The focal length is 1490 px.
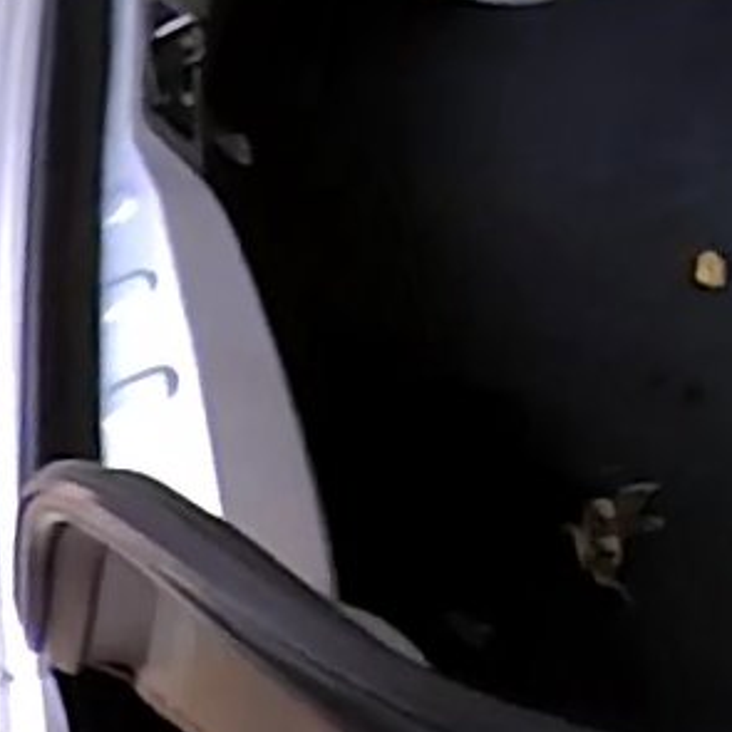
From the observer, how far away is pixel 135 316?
70.6 centimetres

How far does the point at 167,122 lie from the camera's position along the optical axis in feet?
2.69

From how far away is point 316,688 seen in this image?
29.9 cm

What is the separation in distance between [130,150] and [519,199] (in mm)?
256

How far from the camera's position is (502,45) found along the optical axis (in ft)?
3.85

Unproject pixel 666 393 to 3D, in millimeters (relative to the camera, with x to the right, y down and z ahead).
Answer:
(191, 17, 972)

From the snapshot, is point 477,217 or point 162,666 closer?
point 162,666

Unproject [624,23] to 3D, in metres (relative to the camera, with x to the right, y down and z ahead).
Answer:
(0.198, -0.264, 1.148)

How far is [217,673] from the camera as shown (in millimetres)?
494

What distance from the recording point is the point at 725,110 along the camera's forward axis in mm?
1125

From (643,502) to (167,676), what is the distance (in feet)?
1.55

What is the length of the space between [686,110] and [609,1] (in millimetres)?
105

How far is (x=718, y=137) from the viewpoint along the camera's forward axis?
1.12 metres

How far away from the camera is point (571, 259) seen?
0.93 meters

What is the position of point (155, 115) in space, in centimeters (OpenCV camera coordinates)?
(-11.5, -13.7, 80.4)

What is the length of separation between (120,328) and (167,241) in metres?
0.05

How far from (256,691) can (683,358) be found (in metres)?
0.55

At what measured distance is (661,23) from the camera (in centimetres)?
114.3

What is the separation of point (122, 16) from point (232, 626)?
0.57 m
